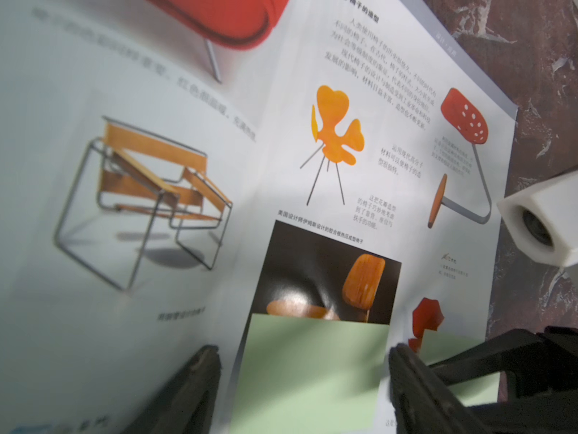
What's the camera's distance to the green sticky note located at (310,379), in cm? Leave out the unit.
11.6

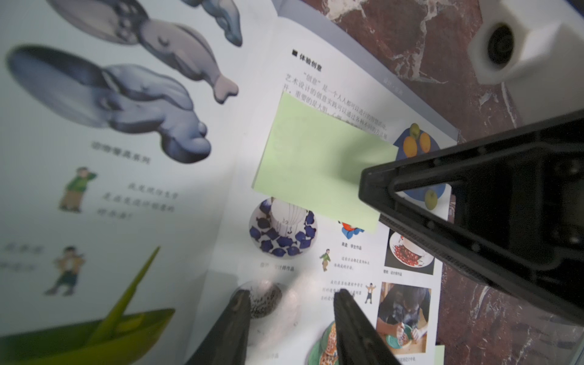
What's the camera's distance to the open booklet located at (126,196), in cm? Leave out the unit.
7.9

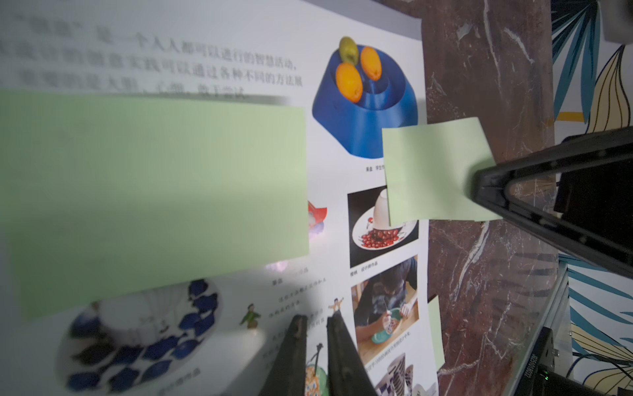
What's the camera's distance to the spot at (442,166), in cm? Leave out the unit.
12.0

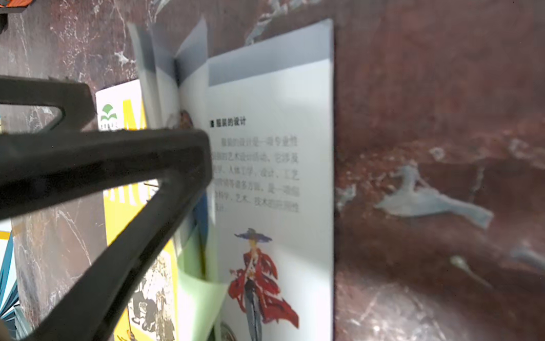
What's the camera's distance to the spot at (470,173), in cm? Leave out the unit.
10.1

